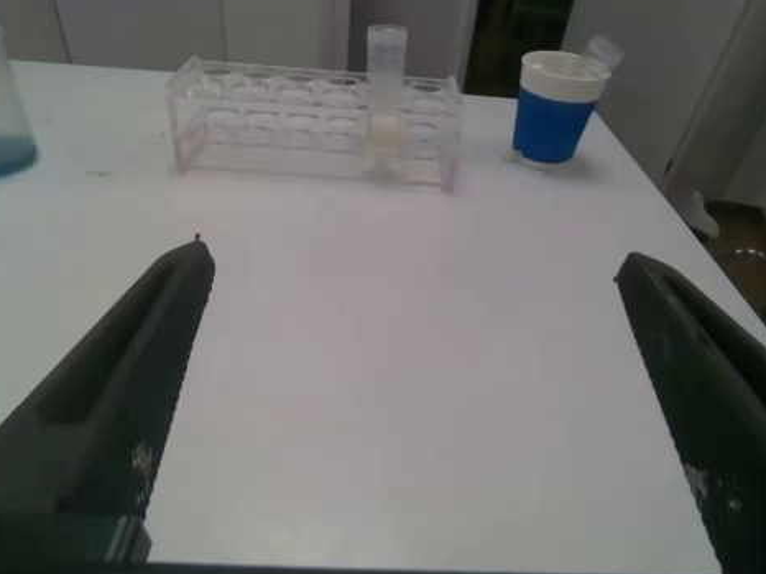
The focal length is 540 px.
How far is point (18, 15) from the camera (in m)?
1.237
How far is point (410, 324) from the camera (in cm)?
32.9
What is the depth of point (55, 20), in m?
1.279
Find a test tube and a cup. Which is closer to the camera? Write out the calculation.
Test tube: at (387, 37), depth ≈ 40.4 cm
Cup: at (559, 96), depth ≈ 45.5 cm
Comparison: 40.4 < 45.5
Answer: test tube
